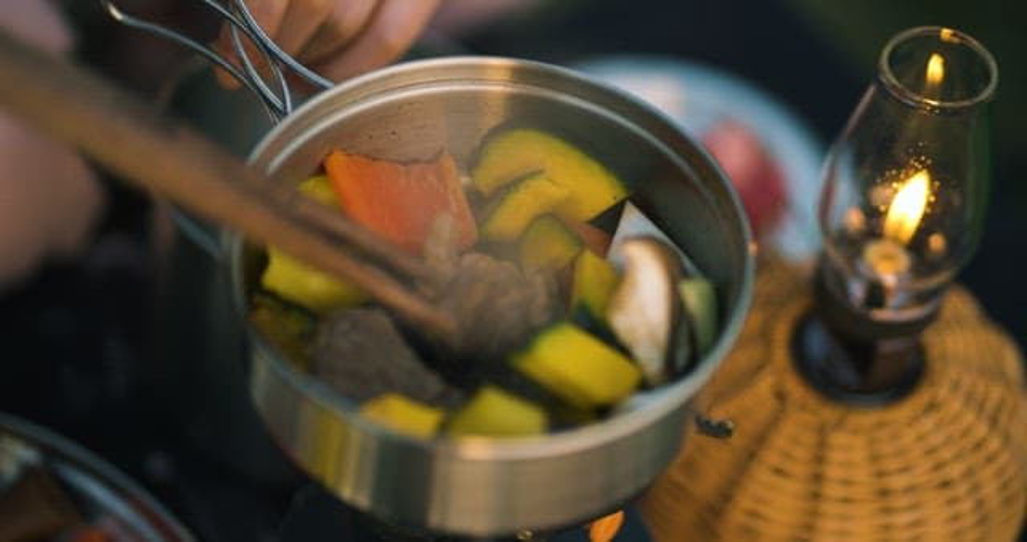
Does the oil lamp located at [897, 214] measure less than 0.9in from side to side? nope
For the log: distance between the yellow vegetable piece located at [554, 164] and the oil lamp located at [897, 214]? roughly 6in
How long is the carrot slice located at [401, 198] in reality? roughly 2in
